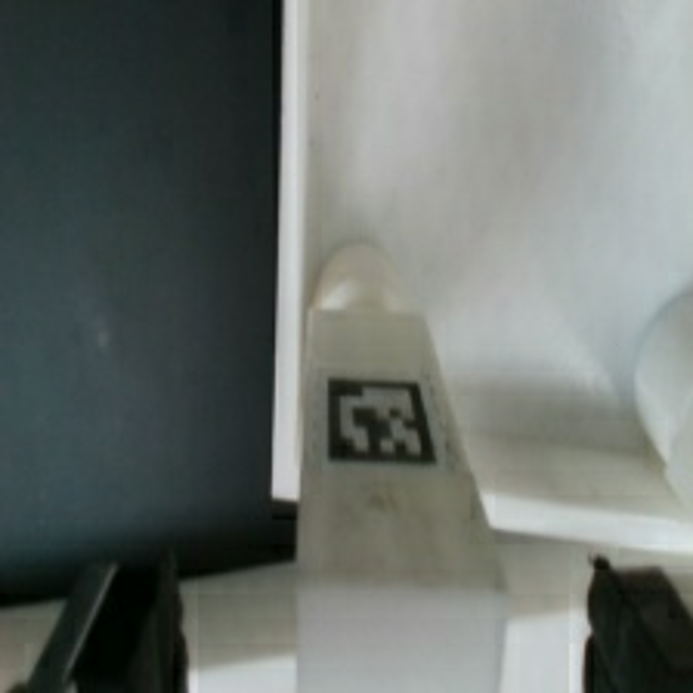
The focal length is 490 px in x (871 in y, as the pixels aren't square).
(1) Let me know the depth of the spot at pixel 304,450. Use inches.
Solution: ~3.5 in.
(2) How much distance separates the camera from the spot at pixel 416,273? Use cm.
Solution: ~16.8 cm.
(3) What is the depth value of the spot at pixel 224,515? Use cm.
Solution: ~18.8 cm.
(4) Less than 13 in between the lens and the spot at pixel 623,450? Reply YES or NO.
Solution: YES.
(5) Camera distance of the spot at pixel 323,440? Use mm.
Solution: ~92 mm.
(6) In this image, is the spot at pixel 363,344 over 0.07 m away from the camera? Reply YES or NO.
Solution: YES.
